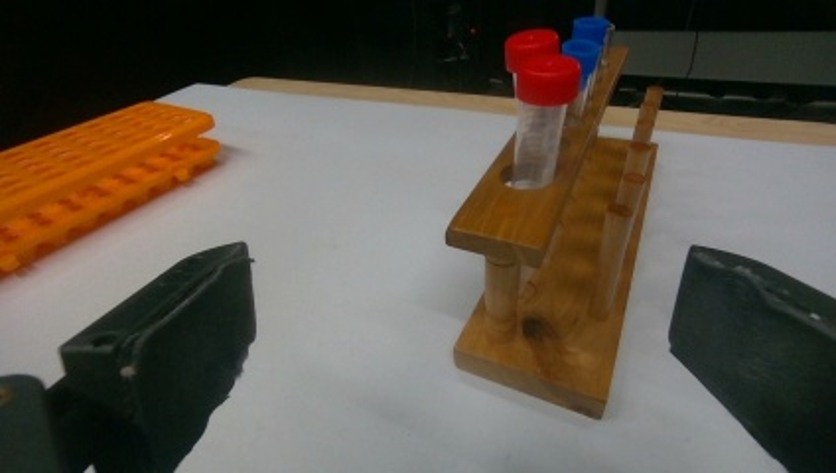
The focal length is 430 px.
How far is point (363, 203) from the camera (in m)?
0.335
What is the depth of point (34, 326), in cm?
26.3
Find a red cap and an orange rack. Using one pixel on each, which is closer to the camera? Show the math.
Red cap: at (549, 73), depth ≈ 13.8 cm
Orange rack: at (81, 174), depth ≈ 32.5 cm
Compare the depths: 13.8 < 32.5
Closer to the camera: red cap
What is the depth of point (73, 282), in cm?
29.4
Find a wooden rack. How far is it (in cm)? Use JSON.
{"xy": [533, 318], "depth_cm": 20.7}
